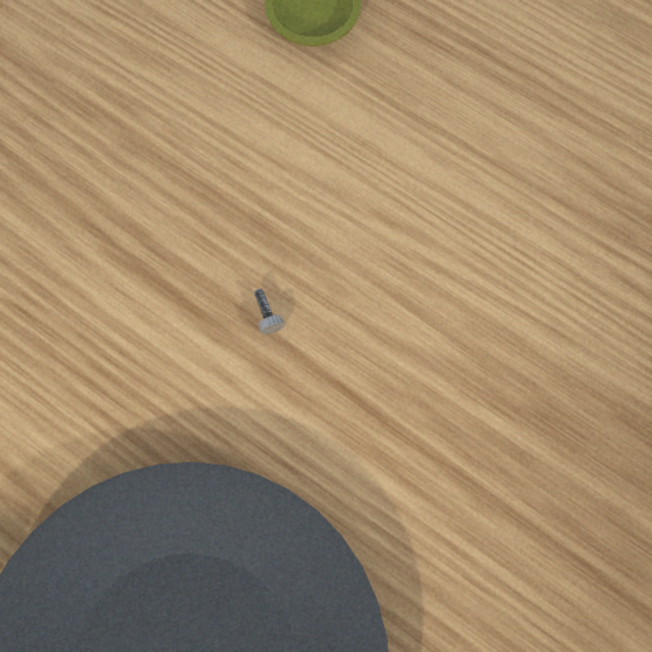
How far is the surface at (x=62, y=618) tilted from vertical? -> 65°.
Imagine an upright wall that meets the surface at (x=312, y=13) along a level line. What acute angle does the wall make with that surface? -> 90°.
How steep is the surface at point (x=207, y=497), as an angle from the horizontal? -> 28°.
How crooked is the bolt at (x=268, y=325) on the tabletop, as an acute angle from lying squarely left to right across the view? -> 69°.
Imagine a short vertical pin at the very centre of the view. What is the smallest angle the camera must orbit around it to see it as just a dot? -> 19°.
